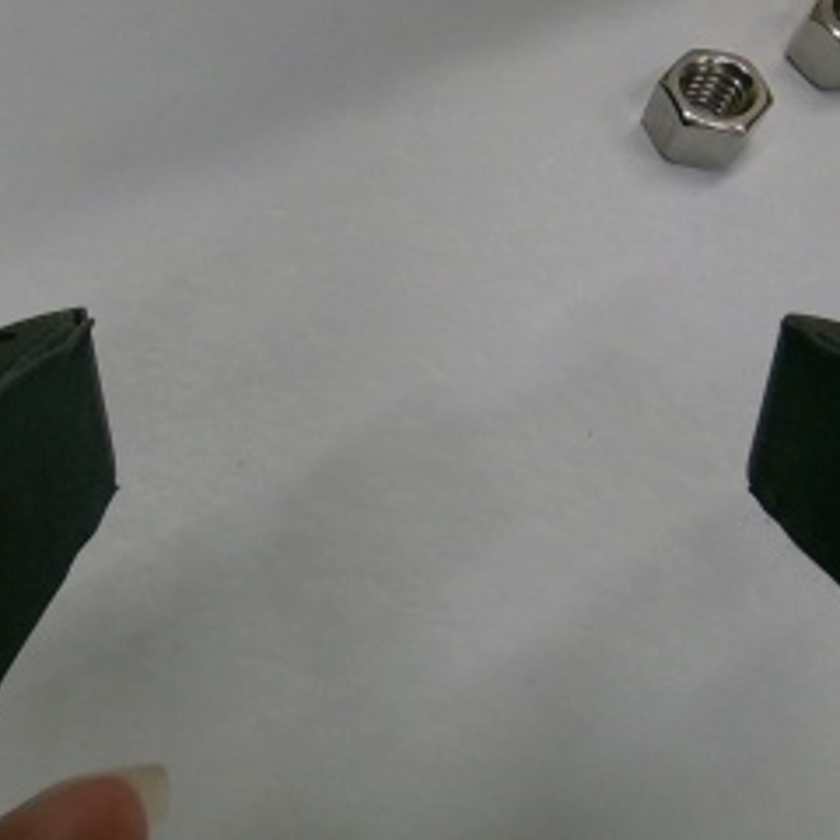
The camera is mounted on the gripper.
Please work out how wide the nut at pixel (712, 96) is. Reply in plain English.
Just about 2.1 centimeters.
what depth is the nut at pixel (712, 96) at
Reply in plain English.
Looks like 16.0 centimeters.
